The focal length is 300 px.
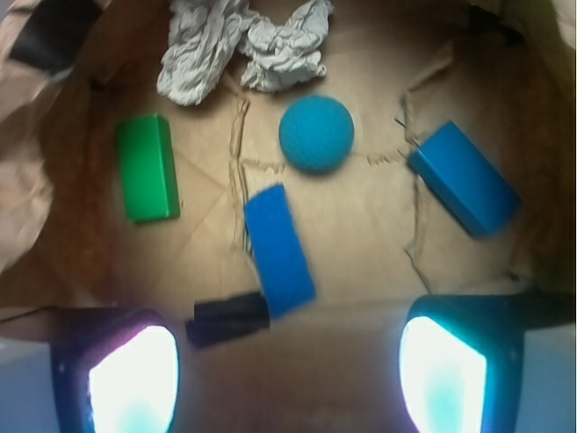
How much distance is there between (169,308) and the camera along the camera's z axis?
19.3cm

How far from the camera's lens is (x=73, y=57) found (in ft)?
0.361

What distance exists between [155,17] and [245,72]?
57 mm

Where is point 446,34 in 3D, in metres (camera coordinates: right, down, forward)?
(0.104, -0.112, 0.168)

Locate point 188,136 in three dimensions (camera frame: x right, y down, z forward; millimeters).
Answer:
(-55, -54, 191)

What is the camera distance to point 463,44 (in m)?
0.165

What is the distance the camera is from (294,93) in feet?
0.599

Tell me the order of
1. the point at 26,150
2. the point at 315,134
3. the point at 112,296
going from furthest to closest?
the point at 112,296 → the point at 315,134 → the point at 26,150

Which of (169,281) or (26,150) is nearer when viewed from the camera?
(26,150)

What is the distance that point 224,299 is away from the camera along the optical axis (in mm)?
188

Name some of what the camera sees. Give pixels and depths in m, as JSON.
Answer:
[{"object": "blue block", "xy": [462, 178], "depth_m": 0.157}, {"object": "sponge", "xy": [279, 250], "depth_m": 0.163}, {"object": "ball", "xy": [315, 133], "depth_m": 0.153}, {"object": "green block", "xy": [147, 167], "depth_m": 0.181}]

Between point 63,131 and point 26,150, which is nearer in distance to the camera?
point 26,150

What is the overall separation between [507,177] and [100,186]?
253 millimetres

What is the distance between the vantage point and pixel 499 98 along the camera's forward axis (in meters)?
0.162

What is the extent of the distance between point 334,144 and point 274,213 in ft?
0.159

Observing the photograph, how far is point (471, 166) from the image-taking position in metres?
0.157

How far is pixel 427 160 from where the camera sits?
0.159 m

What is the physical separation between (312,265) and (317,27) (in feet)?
0.446
